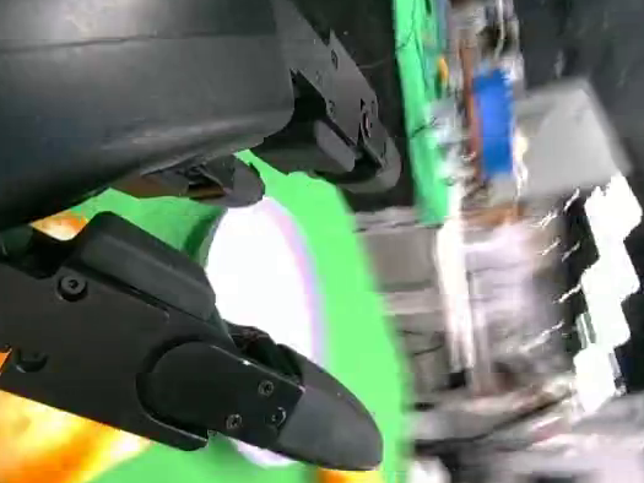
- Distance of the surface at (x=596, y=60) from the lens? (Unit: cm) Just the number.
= 215
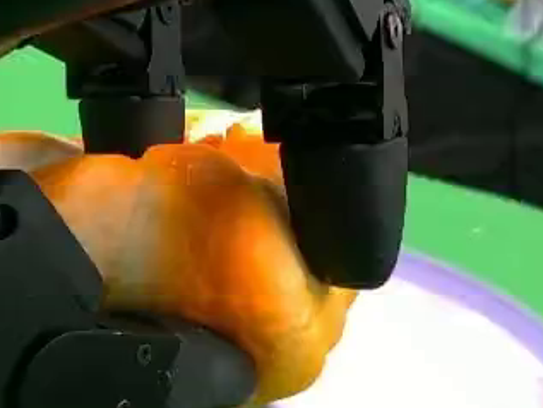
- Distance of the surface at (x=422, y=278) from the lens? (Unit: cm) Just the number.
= 39
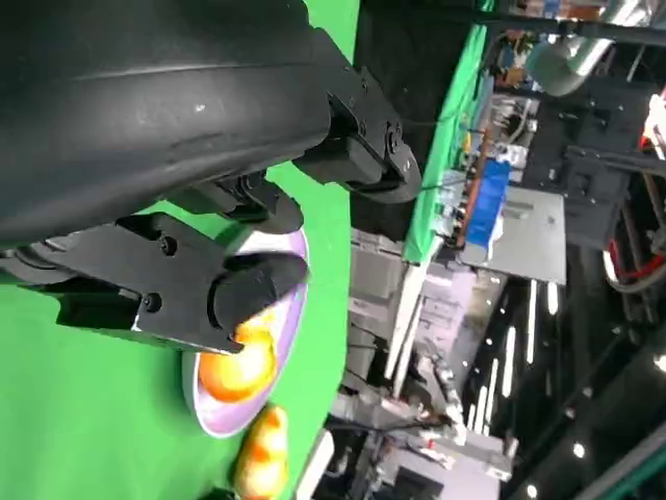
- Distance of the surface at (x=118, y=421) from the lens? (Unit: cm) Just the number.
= 25
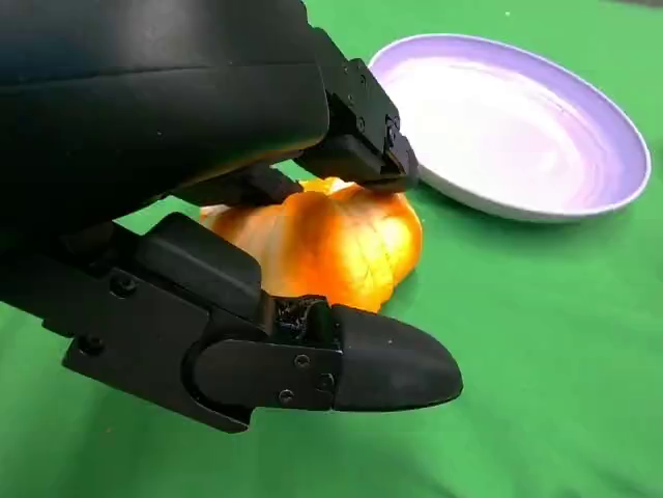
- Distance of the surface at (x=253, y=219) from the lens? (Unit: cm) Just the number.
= 14
